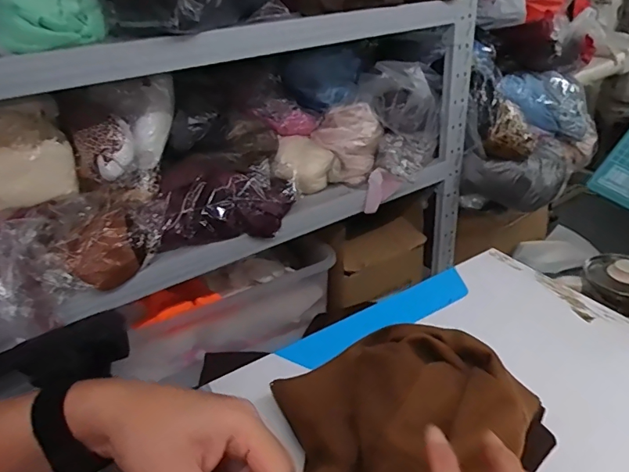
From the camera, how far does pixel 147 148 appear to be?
1.020 metres

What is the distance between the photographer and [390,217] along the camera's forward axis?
1539 millimetres

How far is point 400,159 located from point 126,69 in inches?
29.10

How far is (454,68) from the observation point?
4.203 ft

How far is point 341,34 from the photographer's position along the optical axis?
1.075 meters

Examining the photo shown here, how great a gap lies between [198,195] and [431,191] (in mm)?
790

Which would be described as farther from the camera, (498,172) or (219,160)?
(498,172)

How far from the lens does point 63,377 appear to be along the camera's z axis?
0.962ft

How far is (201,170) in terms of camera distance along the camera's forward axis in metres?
1.100

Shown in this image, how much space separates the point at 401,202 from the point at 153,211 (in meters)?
0.824

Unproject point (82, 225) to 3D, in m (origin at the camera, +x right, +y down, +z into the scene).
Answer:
(-0.487, -0.022, 0.956)

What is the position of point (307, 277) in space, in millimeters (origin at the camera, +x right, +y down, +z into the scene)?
(-22, 121, 1342)

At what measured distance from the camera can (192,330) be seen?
122.1 centimetres

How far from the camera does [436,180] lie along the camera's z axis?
1.448 m

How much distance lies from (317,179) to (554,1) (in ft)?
4.207

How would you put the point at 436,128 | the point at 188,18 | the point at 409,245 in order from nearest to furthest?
the point at 188,18 < the point at 436,128 < the point at 409,245

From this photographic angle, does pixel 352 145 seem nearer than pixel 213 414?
No

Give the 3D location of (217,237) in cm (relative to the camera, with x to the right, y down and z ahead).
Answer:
(-22.8, 0.3, 106.6)

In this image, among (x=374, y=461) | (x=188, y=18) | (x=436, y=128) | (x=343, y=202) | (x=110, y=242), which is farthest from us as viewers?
(x=436, y=128)

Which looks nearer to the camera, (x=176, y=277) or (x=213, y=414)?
(x=213, y=414)

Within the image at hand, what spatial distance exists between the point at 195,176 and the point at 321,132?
1.277 ft

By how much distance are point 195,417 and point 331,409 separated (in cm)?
21.2

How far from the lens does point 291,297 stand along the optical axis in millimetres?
1344
